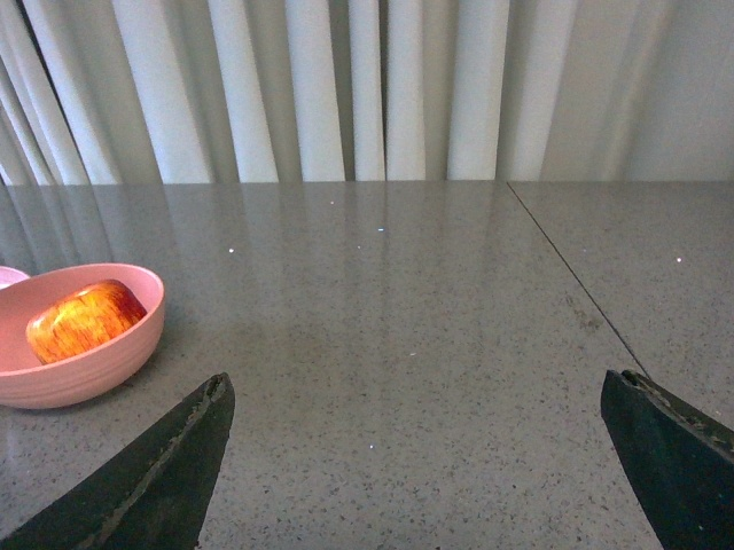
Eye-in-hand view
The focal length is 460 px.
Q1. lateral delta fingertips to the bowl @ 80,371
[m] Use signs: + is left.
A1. 0.173

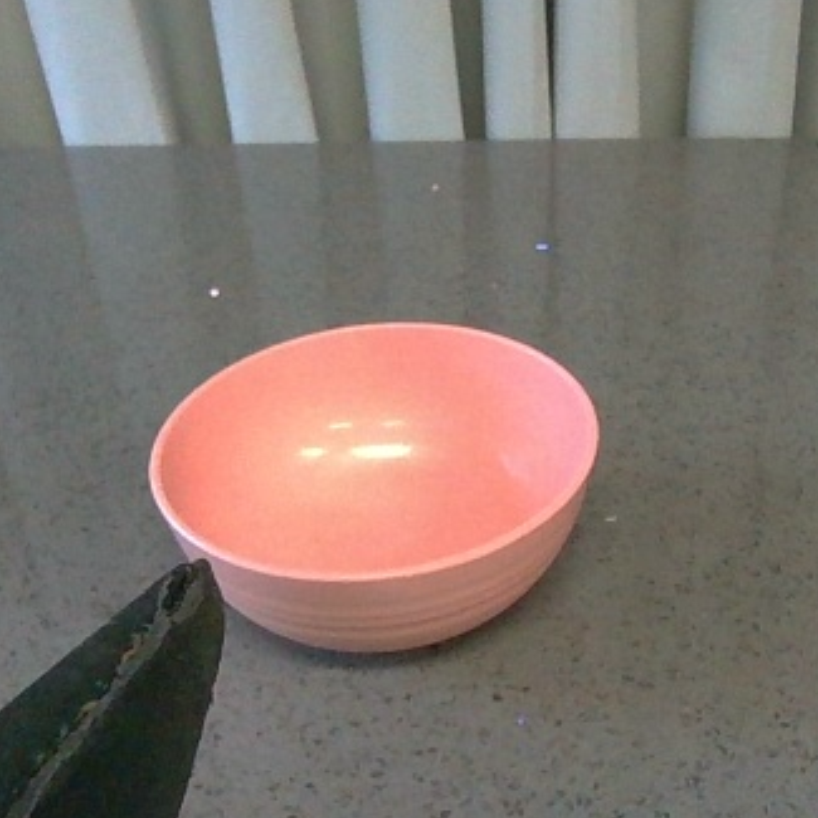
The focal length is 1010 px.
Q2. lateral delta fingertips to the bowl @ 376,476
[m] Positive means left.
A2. 0.059

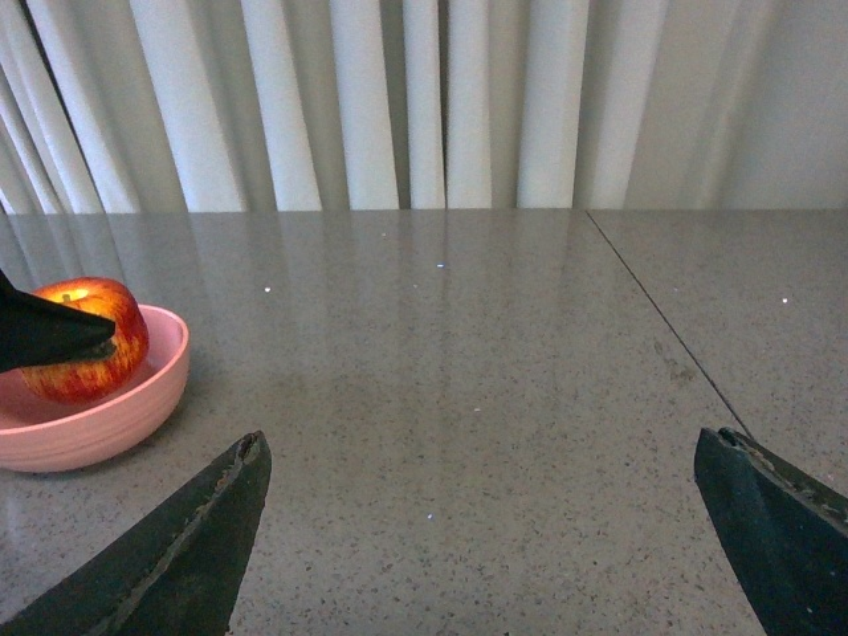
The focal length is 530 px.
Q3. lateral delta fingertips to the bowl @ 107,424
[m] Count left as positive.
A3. 0.168

